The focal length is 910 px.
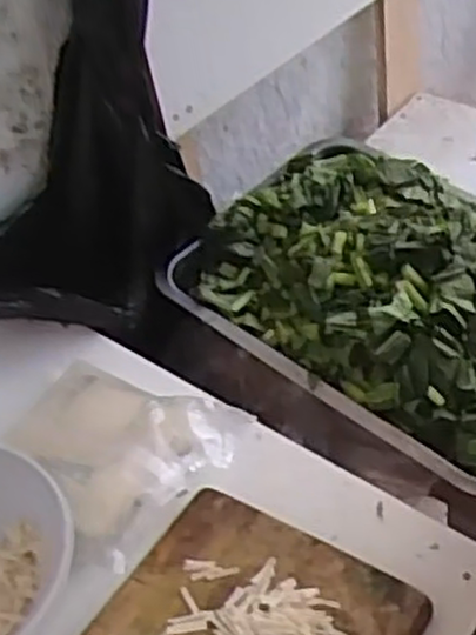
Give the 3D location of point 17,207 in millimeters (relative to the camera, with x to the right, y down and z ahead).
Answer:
(-163, -81, 681)

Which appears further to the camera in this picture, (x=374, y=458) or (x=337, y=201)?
(x=337, y=201)

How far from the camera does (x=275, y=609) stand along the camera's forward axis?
0.48 metres

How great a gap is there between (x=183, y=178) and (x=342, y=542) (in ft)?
1.06

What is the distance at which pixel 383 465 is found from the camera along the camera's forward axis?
672mm

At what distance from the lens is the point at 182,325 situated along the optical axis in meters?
0.70

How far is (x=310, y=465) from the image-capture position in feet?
1.85

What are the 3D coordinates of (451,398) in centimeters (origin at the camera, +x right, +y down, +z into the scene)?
(15.0, 5.7, 63.0)

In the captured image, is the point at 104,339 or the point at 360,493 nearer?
the point at 360,493

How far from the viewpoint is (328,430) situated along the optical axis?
0.68 m

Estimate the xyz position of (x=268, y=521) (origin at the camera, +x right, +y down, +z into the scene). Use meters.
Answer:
(0.018, 0.118, 0.523)

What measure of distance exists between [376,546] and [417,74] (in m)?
0.70

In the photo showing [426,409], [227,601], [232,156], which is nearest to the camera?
[227,601]

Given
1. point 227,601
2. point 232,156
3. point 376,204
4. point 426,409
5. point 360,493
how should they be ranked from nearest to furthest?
point 227,601 < point 360,493 < point 426,409 < point 376,204 < point 232,156

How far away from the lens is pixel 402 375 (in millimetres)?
640

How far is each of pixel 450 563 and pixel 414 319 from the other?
198 millimetres

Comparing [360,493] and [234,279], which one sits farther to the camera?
[234,279]

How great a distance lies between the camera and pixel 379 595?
0.48 meters

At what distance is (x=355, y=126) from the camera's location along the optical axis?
0.99 m

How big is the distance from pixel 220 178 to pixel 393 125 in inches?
8.60

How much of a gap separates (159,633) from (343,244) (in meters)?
0.34

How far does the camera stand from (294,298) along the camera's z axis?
27.62 inches

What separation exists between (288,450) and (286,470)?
20 millimetres
